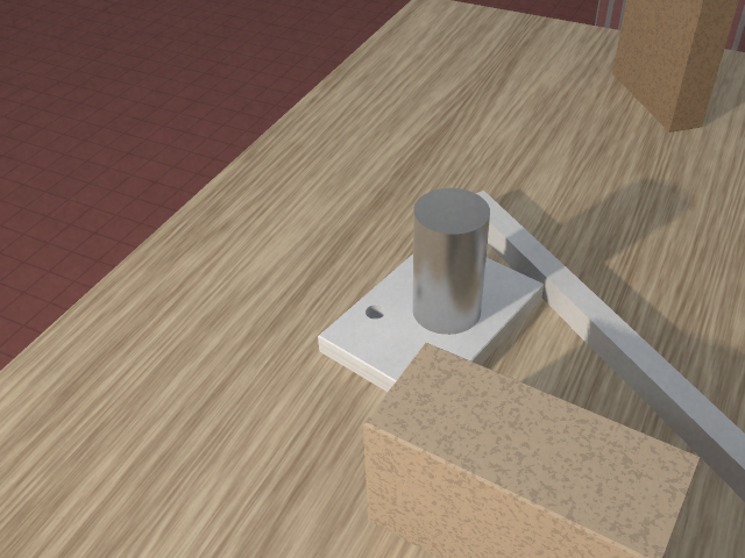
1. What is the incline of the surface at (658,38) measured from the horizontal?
Around 90°.
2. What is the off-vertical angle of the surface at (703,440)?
Around 1°.
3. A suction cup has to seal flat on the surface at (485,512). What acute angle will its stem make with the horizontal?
Around 0°.
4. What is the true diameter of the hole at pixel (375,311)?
Around 0.01 metres.
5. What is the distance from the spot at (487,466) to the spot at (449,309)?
Around 0.10 metres.
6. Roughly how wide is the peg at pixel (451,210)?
Around 0.03 metres.
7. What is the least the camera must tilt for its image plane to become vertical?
Around 42°.
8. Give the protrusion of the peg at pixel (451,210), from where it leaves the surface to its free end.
Around 0.05 metres.
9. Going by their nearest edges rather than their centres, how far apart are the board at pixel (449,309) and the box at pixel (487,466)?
Around 0.01 metres.
